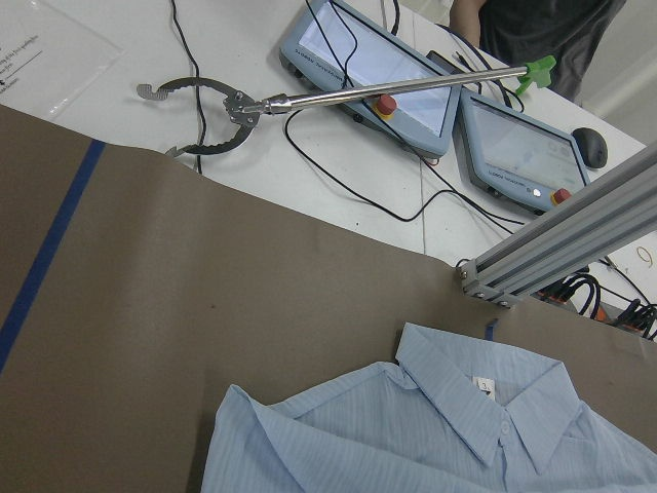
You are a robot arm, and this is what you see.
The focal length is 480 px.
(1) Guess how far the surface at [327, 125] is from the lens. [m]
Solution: 0.696
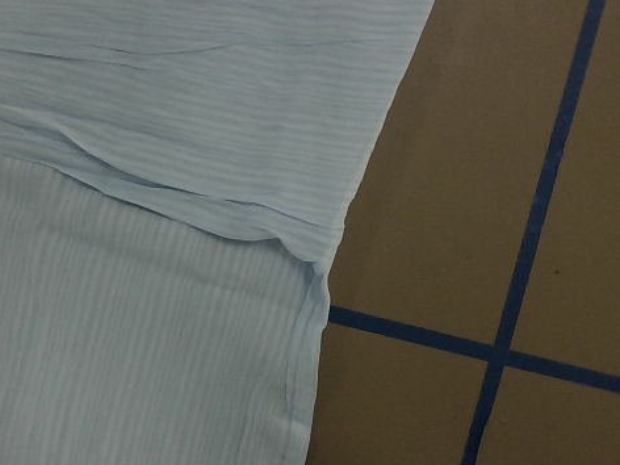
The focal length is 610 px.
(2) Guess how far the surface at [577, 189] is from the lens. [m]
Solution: 0.364
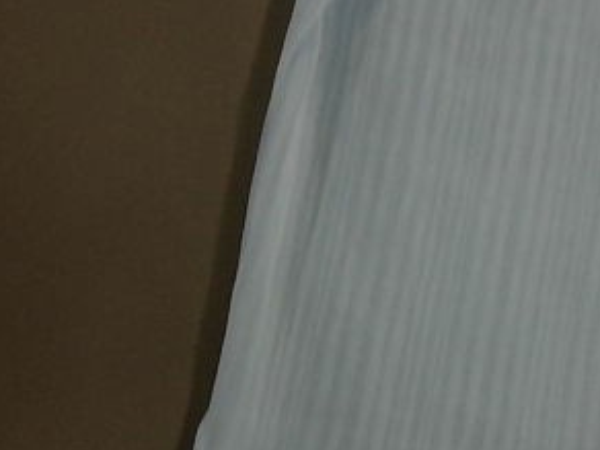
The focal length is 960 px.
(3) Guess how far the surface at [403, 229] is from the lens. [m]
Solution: 0.250
